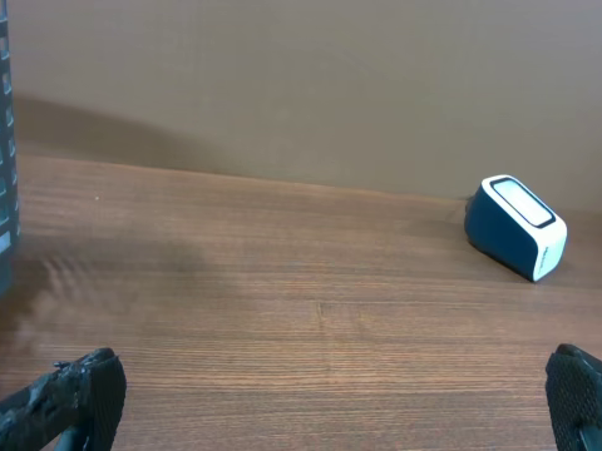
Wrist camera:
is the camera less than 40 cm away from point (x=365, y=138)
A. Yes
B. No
B.
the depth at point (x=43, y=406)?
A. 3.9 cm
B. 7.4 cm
B.
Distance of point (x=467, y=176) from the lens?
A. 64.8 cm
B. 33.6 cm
A.
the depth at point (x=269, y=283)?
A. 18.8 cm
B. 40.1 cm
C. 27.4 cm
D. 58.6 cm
B.
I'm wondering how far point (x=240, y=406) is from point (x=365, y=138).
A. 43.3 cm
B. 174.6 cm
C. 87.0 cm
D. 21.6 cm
A.
